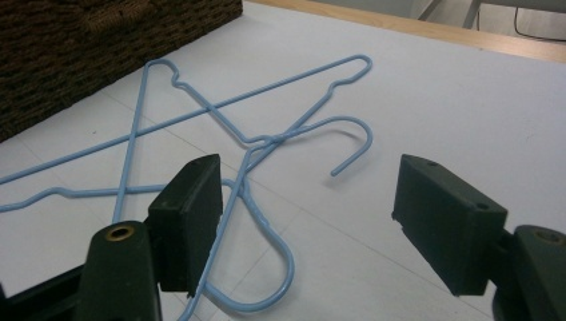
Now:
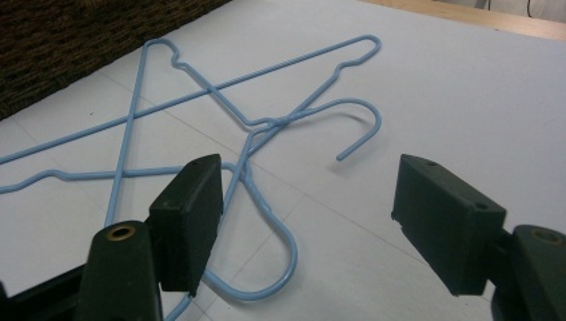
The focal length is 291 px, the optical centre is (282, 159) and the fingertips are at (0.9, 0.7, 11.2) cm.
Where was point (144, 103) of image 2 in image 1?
[146, 122]
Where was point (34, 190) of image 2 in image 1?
[38, 207]
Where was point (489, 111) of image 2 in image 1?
[475, 127]
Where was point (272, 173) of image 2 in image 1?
[270, 188]
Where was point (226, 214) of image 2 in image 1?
[225, 227]
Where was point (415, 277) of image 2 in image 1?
[407, 287]
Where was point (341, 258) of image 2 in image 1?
[336, 270]
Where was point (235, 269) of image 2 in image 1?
[235, 282]
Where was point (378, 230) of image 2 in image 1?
[371, 243]
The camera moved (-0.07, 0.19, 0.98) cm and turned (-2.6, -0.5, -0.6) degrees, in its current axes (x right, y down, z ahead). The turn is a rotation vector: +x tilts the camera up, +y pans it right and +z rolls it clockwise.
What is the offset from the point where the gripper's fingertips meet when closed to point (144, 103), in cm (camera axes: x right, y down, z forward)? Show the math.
In image 1: (146, 122)
Lens distortion: small
Without the rotation = (146, 122) rotated by (2.6, 0.5, 0.6) degrees = (149, 107)
Parallax in x = 149 − 144 = 5 px, too small to triangulate
Depth by eye ≈ 27.7 cm
Right of the camera = (x − centre x) × depth ÷ focal length = (144 − 282) × 27.7 ÷ 291 = -13.1 cm
Down from the camera = (y − centre y) × depth ÷ focal length = (103 − 159) × 27.7 ÷ 291 = -5.3 cm
Offset = (right, down, depth) − fingertips = (-13.1, -5.3, 27.7) − (0.9, 0.7, 11.2) = (-14.0, -6.0, 16.5) cm
Is that point where the fingertips would close? no
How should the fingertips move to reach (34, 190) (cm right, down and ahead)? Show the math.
In image 1: (38, 207)
Lens distortion: small
Without the rotation = (38, 207) rotated by (2.6, 0.5, 0.6) degrees = (43, 191)
Parallax in x = 43 − 34 = 9 px, too small to triangulate
Depth by eye ≈ 21.6 cm
Right of the camera ≈ -18.6 cm
Down from the camera ≈ 2.3 cm
Offset = (right, down, depth) − fingertips = (-18.6, 2.3, 21.6) − (0.9, 0.7, 11.2) = (-19.5, 1.6, 10.4) cm
Is that point where the fingertips would close? no
